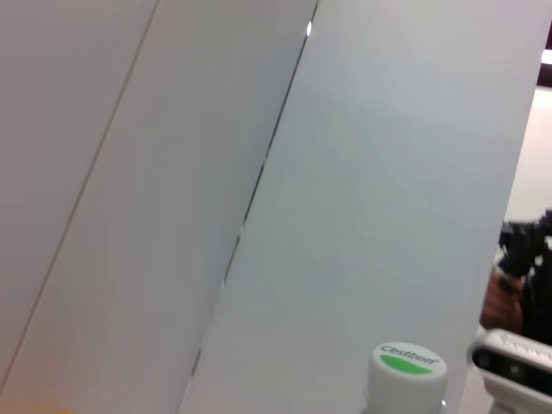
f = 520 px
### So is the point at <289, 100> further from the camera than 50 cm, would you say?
yes

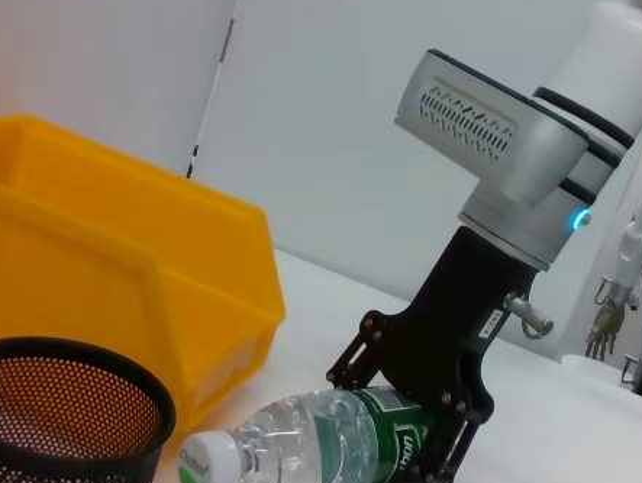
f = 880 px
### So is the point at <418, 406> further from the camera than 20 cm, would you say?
yes

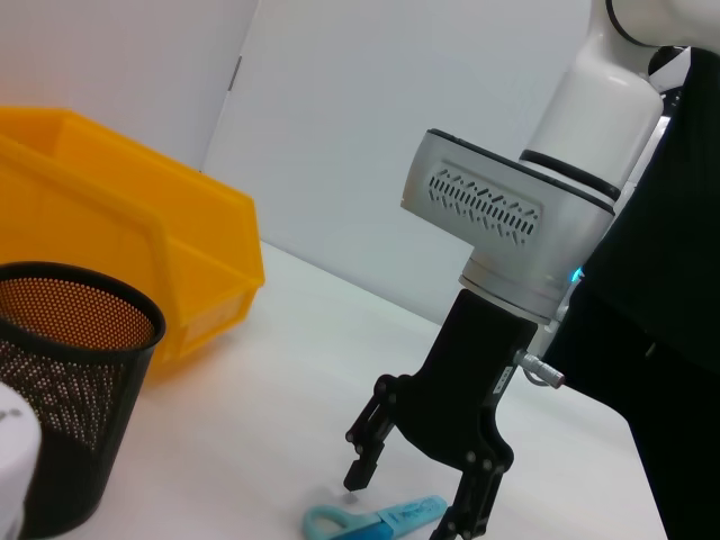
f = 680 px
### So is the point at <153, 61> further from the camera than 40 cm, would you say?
yes

